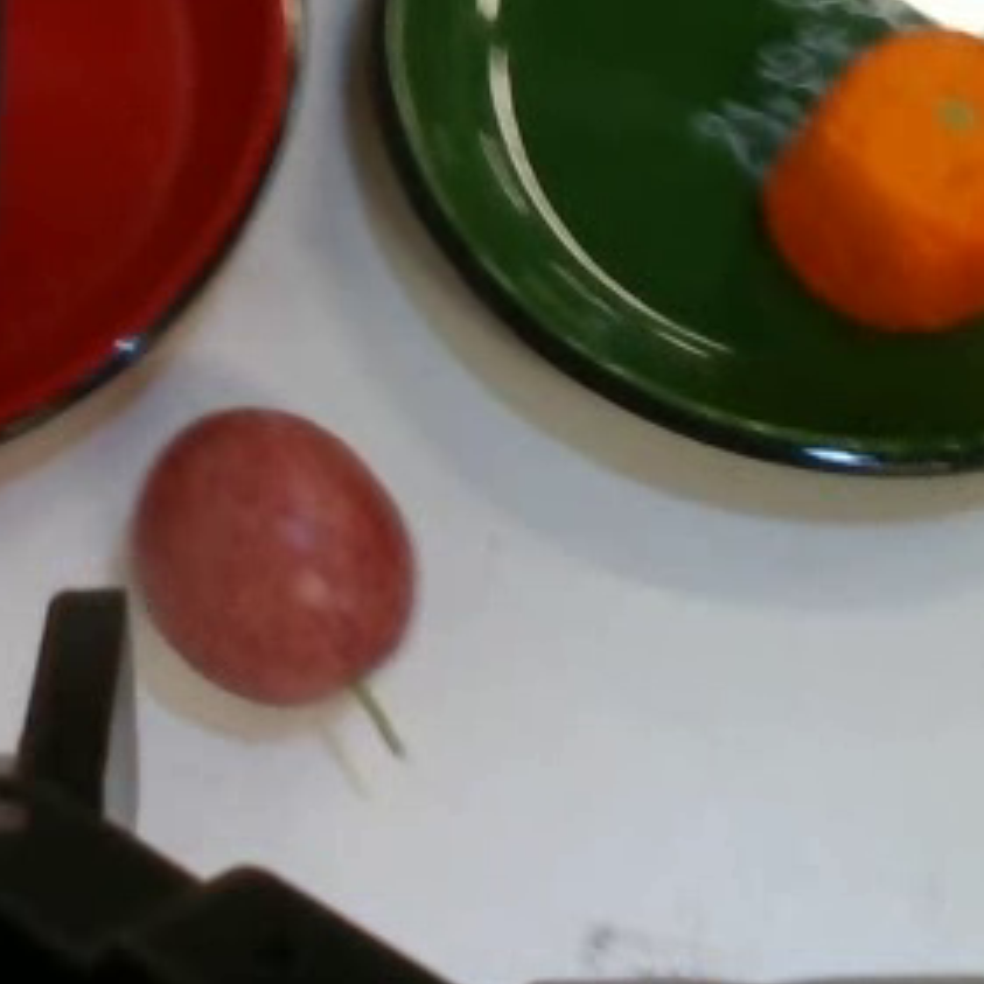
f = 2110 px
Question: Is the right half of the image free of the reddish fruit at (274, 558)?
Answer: yes

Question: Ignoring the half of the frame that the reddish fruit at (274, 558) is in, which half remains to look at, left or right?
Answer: right

